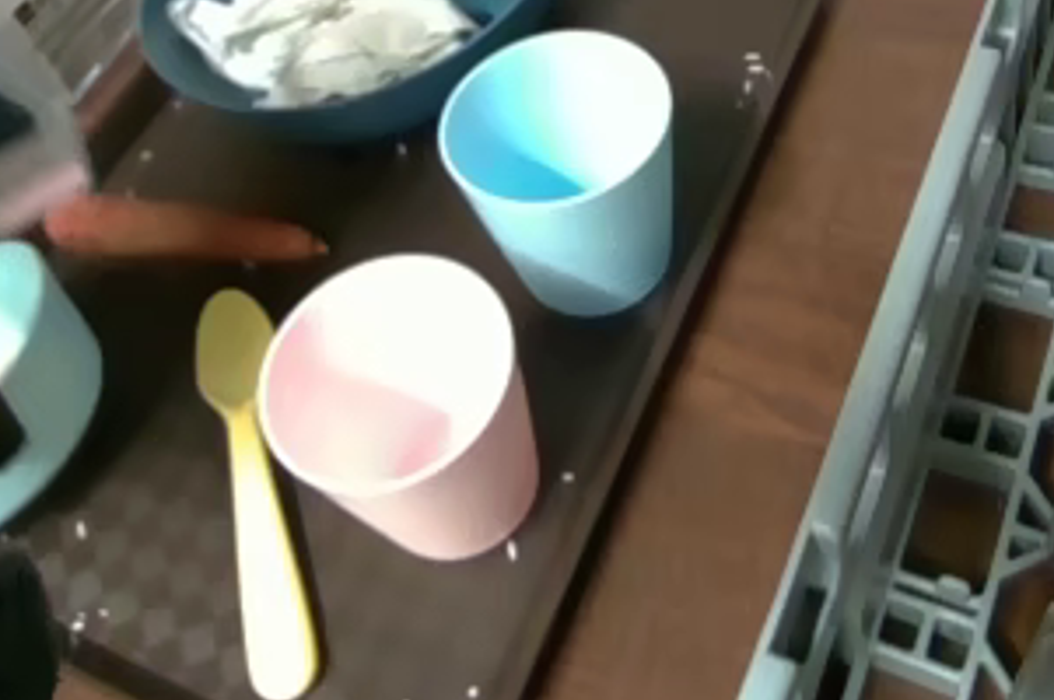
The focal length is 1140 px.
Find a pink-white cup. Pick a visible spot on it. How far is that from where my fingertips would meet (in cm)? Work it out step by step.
Where the fingertips would meet: pixel (536, 642), depth ≈ 9.5 cm
Pink-white cup: pixel (390, 404), depth ≈ 36.9 cm
Ahead = object depth - fingertip depth = 36.9 - 9.5 = 27.4 cm
Right of the fingertips ≈ -4.8 cm
Down from the fingertips ≈ 2.3 cm
Distance = √(ahead² + right² + down²) = √(27.4² + (-4.8)² + 2.3²) = 27.9 cm
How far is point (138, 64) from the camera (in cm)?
56.9
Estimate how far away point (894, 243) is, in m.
0.415
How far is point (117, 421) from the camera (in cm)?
43.7
